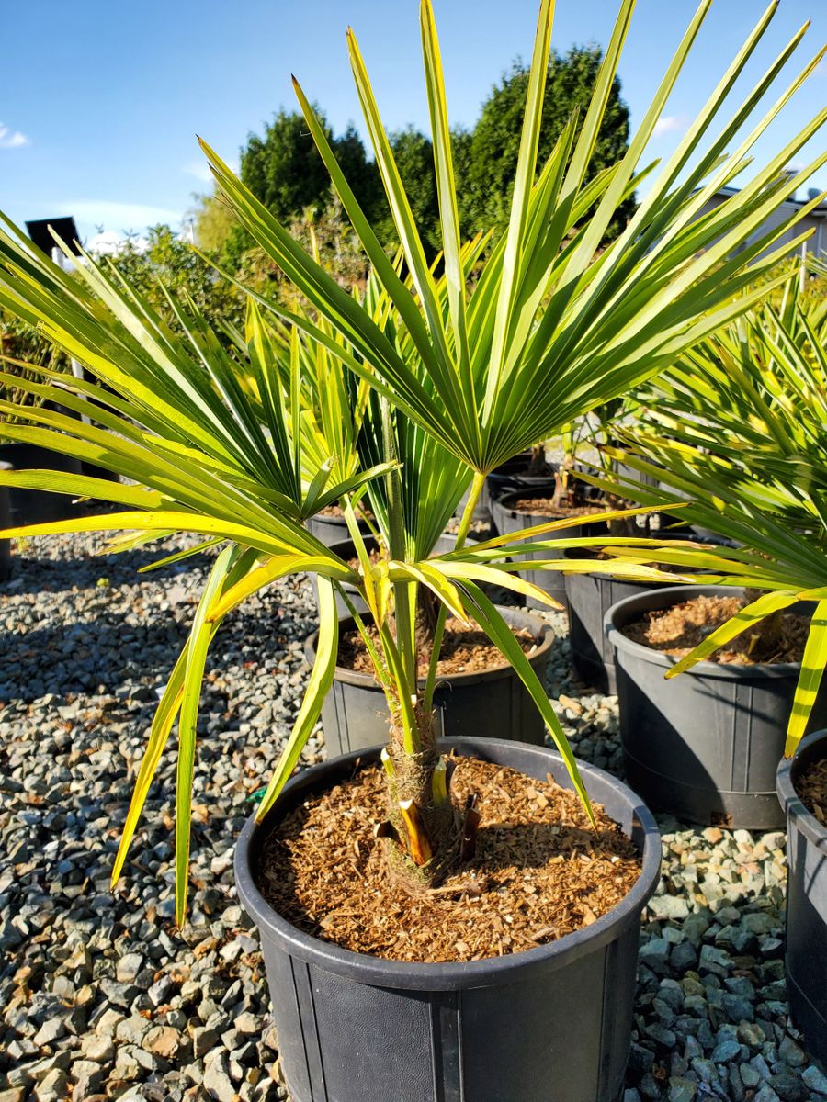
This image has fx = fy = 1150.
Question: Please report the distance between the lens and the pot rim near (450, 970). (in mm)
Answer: 1095 millimetres

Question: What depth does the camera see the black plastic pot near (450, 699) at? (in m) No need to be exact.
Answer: 1.79 metres

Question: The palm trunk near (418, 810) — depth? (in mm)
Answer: 1270 millimetres

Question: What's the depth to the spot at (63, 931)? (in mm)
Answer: 1592 millimetres

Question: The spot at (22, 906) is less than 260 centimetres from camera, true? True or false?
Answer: true

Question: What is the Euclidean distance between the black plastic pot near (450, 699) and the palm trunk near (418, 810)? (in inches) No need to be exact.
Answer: 20 inches

